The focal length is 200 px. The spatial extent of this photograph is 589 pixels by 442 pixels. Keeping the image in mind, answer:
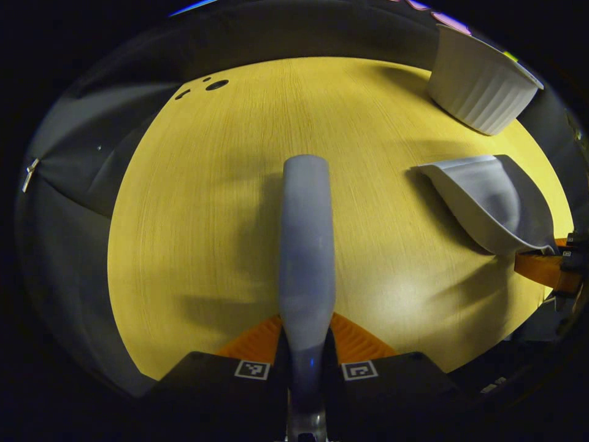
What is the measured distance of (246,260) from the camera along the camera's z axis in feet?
0.572

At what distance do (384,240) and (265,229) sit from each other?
0.113 metres

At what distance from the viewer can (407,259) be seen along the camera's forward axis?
0.161 m

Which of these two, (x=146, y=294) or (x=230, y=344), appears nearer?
(x=230, y=344)

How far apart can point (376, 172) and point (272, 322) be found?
0.620 feet

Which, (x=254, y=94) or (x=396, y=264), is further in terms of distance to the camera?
(x=254, y=94)

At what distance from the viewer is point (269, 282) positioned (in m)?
0.166

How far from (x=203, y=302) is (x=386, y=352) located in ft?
0.548

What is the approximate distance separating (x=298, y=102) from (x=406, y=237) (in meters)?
0.258

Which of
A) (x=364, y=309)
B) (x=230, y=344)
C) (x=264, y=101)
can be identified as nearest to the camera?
(x=230, y=344)

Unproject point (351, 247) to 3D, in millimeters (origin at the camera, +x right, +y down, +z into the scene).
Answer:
(52, 27, 171)

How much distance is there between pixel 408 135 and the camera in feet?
0.689

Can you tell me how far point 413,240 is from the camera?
0.165 m

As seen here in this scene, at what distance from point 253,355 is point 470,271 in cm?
22.9

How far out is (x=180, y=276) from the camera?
0.575ft

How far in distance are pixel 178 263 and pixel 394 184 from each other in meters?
0.250

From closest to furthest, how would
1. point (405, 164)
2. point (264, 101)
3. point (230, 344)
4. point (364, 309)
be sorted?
point (230, 344)
point (364, 309)
point (405, 164)
point (264, 101)

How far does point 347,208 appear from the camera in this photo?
183 millimetres

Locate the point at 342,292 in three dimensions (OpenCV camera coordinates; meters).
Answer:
(0.042, 0.072, 0.158)

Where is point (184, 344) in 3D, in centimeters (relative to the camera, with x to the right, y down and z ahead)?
(-12.5, 15.2, 15.0)

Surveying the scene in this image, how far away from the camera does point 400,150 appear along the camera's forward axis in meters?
0.202

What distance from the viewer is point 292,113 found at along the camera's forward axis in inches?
9.38

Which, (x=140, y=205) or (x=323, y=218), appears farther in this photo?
(x=140, y=205)
